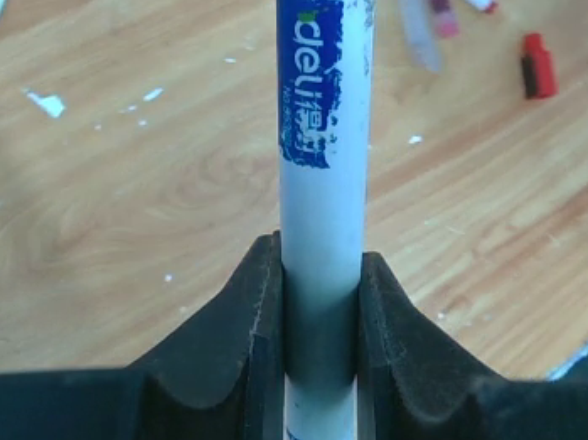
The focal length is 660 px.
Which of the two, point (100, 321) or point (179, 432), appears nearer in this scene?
point (179, 432)

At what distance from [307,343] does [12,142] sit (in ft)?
0.627

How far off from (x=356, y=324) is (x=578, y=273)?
255 mm

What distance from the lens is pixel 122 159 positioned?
0.278 metres

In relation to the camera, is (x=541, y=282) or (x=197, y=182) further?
(x=541, y=282)

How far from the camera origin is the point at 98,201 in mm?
275

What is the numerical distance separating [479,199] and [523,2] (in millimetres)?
113

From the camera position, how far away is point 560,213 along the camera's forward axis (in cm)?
34.0

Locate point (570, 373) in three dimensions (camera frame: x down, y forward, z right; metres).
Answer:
(0.079, 0.335, 0.142)

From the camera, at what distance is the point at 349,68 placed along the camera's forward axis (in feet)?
0.308

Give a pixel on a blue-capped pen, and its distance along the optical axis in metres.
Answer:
(326, 105), 0.097 metres

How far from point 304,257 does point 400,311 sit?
20 millimetres

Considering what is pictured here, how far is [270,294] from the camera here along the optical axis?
0.113m

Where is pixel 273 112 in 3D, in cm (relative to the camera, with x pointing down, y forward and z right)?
(-4.9, 29.9, -0.9)

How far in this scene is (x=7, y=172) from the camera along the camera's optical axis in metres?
0.266

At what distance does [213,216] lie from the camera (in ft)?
0.944

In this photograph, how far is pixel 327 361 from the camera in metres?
0.126

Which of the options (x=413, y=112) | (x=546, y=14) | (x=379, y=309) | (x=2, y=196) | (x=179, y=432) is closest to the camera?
(x=179, y=432)
